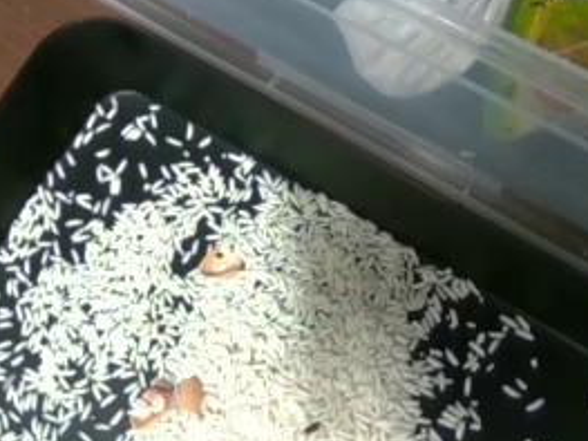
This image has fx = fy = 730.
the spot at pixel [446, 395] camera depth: 25.1 centimetres
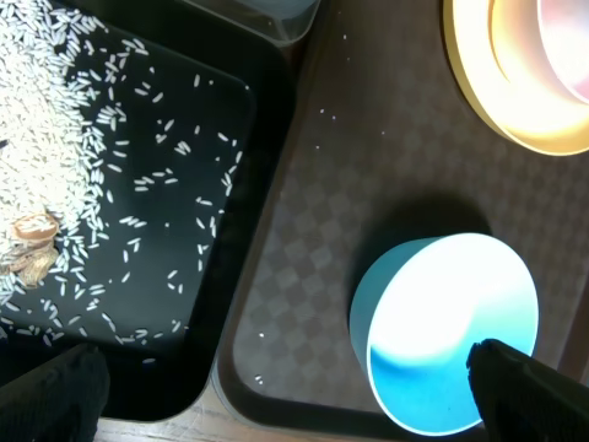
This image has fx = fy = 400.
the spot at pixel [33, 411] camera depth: 6.9 centimetres
